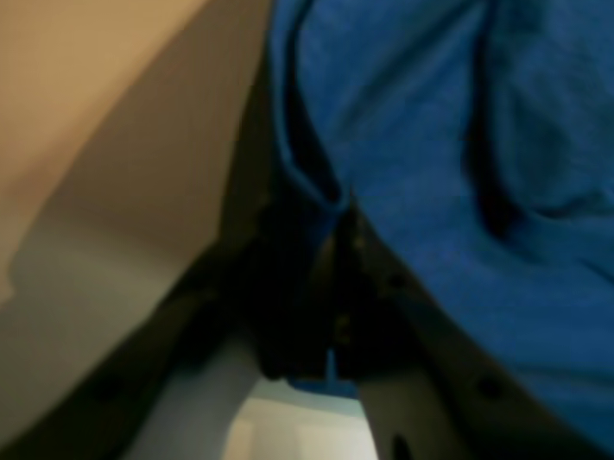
### Depth-wise, which is further back, the spot at pixel (110, 182) or the spot at pixel (613, 421)?
spot at pixel (613, 421)

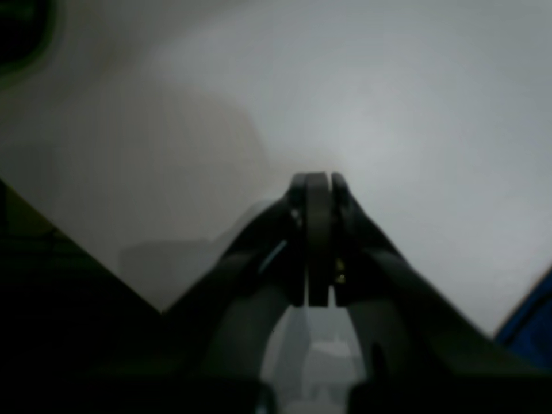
### Depth-wise, which is further back, the spot at pixel (175, 125) or the spot at pixel (529, 54)?
spot at pixel (175, 125)

